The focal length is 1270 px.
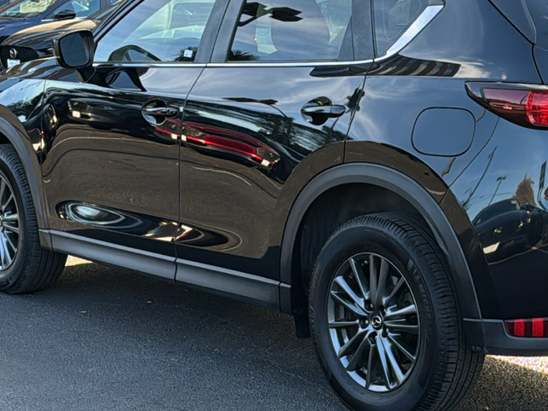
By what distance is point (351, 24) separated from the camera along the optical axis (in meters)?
4.85

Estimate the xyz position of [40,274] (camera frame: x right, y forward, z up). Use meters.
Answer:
(-1.19, 6.67, -0.36)

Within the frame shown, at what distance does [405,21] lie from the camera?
4.67m

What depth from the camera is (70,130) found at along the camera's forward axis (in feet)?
20.2

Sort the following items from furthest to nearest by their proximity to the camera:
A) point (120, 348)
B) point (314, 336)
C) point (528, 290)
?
point (120, 348) > point (314, 336) > point (528, 290)

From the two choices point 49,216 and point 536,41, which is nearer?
point 536,41

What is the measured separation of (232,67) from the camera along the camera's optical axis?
5268 mm

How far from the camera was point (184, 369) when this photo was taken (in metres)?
5.46

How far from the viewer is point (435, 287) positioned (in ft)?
14.3

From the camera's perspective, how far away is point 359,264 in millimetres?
4730

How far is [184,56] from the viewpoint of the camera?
18.4 feet

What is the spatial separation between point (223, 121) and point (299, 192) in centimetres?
53

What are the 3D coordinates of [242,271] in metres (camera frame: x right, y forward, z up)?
(-0.13, 5.25, -0.27)

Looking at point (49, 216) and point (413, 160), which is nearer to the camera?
point (413, 160)

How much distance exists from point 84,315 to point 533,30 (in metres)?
3.01

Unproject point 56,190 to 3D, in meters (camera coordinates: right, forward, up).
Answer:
(-1.04, 6.30, 0.07)

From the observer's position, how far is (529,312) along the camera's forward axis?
416cm

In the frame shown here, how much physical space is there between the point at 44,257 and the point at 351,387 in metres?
2.37

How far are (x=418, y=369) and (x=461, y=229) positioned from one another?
0.56 m

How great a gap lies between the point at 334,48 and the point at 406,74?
465 millimetres

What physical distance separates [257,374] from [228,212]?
27.4 inches

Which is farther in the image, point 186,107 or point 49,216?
point 49,216

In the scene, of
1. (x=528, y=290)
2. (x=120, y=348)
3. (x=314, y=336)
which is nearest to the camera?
(x=528, y=290)
